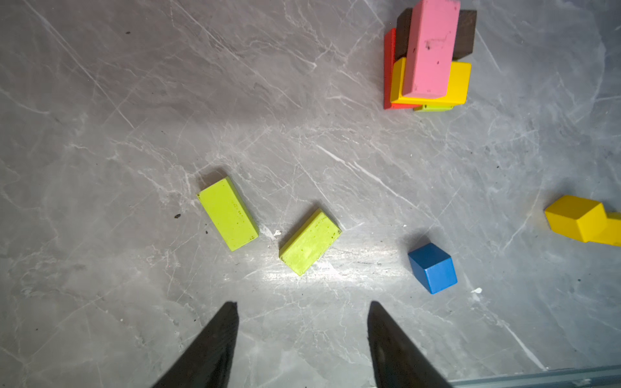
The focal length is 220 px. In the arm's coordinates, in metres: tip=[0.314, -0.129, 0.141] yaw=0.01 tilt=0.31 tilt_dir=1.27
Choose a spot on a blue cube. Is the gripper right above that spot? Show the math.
Blue cube: at (432, 267)
Going straight down, the gripper lands at: (288, 220)
Offset right in the image ≈ 0.141 m
Offset up in the image ≈ -0.041 m
Image right, in the arm's axes = (cos(yaw), sin(yaw)) = (cos(0.01), sin(0.01)) = (1.000, 0.010)
Image up, in the arm's axes = (-sin(yaw), cos(yaw)) = (-0.010, 1.000)
Move = offset right × image right + offset up × image up = 0.141 × (1.000, 0.010) + (-0.041) × (-0.010, 1.000) = (0.141, -0.040) m
Goal = tip + move = (0.314, -0.129) + (0.141, -0.040) = (0.455, -0.169) m
Length of the move = √(0.141² + (-0.040)²) = 0.147 m
Lined up (within 0.02 m)? 0.147 ≥ 0.02, so no
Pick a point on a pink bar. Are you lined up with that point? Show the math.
Pink bar: at (429, 57)
Going straight down, the gripper lands at: (288, 220)
Offset right in the image ≈ 0.105 m
Offset up in the image ≈ 0.129 m
Image right, in the arm's axes = (cos(yaw), sin(yaw)) = (cos(0.01), sin(0.01)) = (1.000, 0.010)
Image up, in the arm's axes = (-sin(yaw), cos(yaw)) = (-0.010, 1.000)
Move = offset right × image right + offset up × image up = 0.105 × (1.000, 0.010) + 0.129 × (-0.010, 1.000) = (0.104, 0.130) m
Goal = tip + move = (0.314, -0.129) + (0.104, 0.130) = (0.418, 0.001) m
Length of the move = √(0.104² + 0.130²) = 0.166 m
Lined up (within 0.02 m)? 0.166 ≥ 0.02, so no
